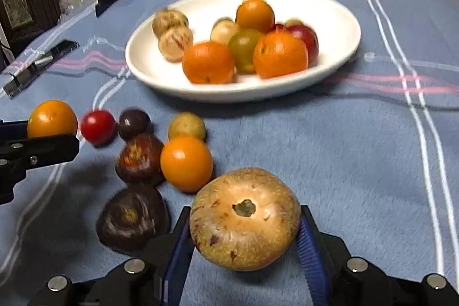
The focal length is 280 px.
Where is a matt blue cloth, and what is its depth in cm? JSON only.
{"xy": [450, 169], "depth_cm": 16.0}
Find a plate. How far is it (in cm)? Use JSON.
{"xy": [334, 22], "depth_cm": 28.9}
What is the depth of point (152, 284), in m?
0.070
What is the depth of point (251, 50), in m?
0.231
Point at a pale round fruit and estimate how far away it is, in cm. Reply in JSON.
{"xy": [244, 218], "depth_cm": 10.0}
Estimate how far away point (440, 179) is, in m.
0.158
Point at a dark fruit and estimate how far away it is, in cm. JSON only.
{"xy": [135, 215], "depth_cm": 14.9}
